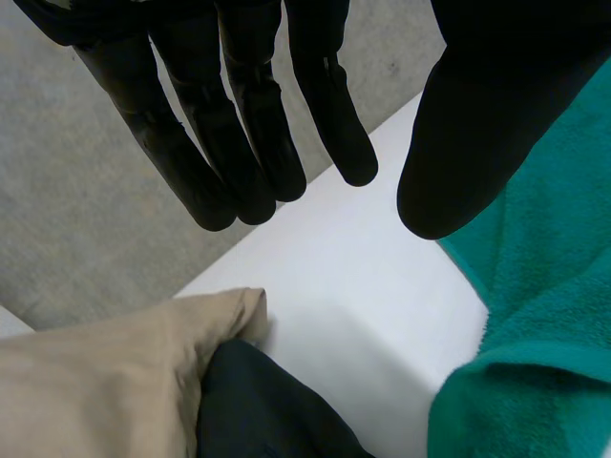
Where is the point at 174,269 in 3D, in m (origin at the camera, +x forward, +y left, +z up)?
(0.651, 0.230, -0.065)

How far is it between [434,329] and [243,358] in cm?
14.0

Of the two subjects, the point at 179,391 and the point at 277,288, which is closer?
the point at 179,391

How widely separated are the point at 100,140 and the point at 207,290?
0.282 m

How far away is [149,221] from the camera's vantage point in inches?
24.41

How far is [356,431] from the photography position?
246 millimetres

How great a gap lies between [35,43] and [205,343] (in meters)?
0.524

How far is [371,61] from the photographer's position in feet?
2.317

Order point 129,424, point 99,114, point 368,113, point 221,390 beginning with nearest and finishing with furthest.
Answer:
point 129,424 < point 221,390 < point 99,114 < point 368,113

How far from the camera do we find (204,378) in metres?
0.250

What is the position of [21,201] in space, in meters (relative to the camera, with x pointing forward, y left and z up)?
(0.547, 0.420, 0.045)

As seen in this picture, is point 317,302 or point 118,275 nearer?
point 317,302

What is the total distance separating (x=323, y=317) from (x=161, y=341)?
156 mm

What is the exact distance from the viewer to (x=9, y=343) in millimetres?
249

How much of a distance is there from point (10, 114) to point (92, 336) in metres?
0.416

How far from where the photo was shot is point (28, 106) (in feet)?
1.723

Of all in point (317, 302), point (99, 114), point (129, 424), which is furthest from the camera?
point (99, 114)

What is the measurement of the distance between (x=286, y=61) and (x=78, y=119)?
0.344m

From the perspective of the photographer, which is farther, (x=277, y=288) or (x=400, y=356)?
(x=277, y=288)

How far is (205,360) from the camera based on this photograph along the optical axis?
0.827 ft

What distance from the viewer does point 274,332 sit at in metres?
0.384

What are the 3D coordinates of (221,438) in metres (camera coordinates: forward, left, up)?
(0.210, 0.048, -0.117)

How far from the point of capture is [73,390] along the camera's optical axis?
207 millimetres
